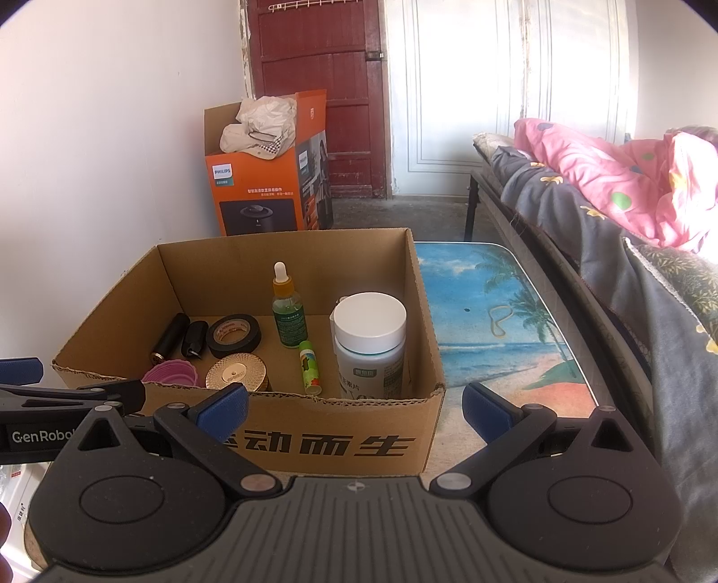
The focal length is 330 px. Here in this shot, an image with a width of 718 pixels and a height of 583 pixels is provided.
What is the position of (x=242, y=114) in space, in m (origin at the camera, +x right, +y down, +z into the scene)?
(-0.499, -0.841, 1.242)

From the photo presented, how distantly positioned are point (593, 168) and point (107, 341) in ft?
3.116

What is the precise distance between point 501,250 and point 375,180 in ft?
5.216

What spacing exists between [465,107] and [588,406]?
1.878 metres

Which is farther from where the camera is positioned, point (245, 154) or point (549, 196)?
point (245, 154)

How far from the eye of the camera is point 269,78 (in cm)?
160.1

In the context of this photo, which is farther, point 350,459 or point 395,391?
point 395,391

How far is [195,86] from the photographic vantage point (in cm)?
113.2

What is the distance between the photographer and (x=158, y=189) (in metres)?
1.040

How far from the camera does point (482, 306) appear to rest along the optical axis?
404 mm

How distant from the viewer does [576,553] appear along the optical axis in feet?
0.106

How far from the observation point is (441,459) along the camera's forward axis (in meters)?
0.247

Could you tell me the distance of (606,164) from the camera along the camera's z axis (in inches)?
23.48

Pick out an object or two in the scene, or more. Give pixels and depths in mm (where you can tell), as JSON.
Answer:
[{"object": "rubber band", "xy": [501, 319]}, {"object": "bed", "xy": [627, 237], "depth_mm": 405}, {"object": "black tape roll", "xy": [234, 333], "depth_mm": 375}, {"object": "open cardboard box", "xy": [341, 442], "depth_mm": 201}, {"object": "green dropper bottle", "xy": [288, 310], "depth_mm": 331}, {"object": "small green tube", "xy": [311, 368], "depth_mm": 313}]

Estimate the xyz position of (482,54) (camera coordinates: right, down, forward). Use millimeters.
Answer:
(706, -1416, 1403)

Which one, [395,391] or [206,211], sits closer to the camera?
[395,391]

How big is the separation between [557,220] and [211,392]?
2.037 ft

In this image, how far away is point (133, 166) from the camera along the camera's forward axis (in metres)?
0.886
